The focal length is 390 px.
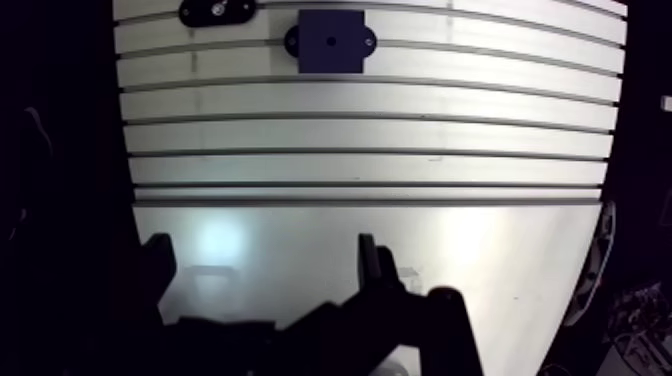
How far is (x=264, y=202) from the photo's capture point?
21.88 inches

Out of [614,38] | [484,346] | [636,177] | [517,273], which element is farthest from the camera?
[636,177]

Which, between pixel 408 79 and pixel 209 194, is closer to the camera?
pixel 408 79

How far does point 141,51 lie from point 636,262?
103.76 inches

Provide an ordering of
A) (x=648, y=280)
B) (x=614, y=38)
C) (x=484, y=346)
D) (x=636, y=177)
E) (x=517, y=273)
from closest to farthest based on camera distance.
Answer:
(x=614, y=38) < (x=517, y=273) < (x=484, y=346) < (x=636, y=177) < (x=648, y=280)

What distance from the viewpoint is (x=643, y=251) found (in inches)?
70.54

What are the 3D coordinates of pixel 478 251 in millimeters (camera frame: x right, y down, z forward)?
(240, 87, 593)

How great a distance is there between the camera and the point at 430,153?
21.14 inches

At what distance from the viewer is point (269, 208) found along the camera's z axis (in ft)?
1.81

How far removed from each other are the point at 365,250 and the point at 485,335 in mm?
646

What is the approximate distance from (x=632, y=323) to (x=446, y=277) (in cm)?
221.1

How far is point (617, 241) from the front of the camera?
174.3 cm

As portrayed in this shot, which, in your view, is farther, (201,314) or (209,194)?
(201,314)

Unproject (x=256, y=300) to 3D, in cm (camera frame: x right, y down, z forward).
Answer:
(-12.7, 17.1, 61.9)

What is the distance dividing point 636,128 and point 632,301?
3.735 feet

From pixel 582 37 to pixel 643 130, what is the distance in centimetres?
157.5

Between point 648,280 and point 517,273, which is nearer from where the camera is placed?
point 517,273

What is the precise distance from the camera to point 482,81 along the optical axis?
1.615ft

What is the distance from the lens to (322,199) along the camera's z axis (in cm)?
56.0

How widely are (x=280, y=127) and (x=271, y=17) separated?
0.15 meters

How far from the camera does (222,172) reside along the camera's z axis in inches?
21.17

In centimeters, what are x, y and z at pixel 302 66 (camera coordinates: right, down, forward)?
(-3.3, -14.9, 41.4)

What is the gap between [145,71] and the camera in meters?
0.47
